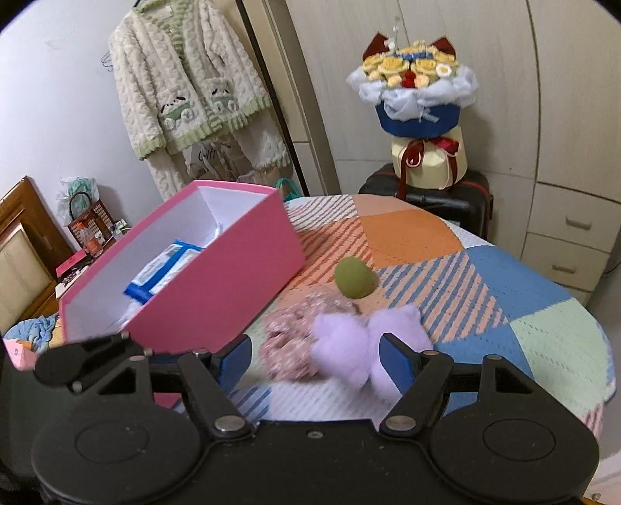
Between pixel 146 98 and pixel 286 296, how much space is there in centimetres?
91.1

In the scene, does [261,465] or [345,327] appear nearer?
[261,465]

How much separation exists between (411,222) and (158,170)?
3.139 feet

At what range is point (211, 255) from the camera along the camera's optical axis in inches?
10.12

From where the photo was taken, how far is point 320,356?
0.696ft

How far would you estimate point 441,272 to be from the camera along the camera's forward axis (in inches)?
12.27

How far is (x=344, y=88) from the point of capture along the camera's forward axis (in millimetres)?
771

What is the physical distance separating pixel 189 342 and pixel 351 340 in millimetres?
161

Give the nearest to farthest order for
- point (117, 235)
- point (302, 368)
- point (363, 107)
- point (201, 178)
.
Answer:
1. point (302, 368)
2. point (363, 107)
3. point (117, 235)
4. point (201, 178)

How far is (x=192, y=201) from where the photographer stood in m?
0.424

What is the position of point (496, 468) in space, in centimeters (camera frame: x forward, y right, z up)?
(3.8, 3.5, -3.7)

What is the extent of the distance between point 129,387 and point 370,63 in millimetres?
674

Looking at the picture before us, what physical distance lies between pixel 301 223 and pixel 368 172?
0.616 metres

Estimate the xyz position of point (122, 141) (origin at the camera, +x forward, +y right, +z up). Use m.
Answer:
(1.184, -1.029, 0.721)

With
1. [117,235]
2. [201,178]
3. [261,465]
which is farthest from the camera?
[201,178]

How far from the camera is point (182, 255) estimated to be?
0.363 meters

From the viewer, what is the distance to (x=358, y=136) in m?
0.878

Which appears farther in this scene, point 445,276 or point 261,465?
point 445,276

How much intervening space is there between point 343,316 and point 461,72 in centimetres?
55.5

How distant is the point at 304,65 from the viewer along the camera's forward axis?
94.9 cm

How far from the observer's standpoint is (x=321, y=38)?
2.191 feet

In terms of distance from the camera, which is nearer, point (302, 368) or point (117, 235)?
point (302, 368)

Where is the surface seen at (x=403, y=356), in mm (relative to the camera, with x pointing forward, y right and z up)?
(103, 34, -31)
